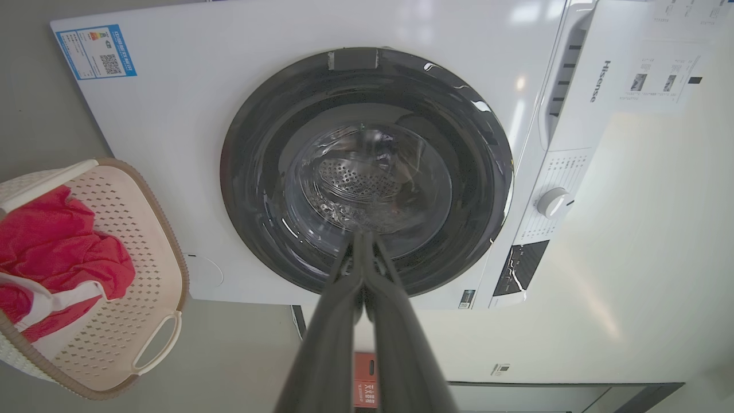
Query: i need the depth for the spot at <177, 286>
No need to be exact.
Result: Roughly 50 cm
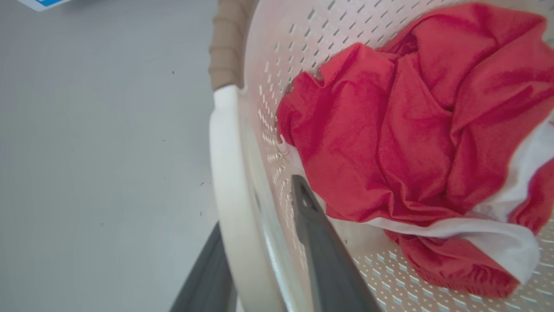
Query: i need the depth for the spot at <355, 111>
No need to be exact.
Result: Roughly 17 cm
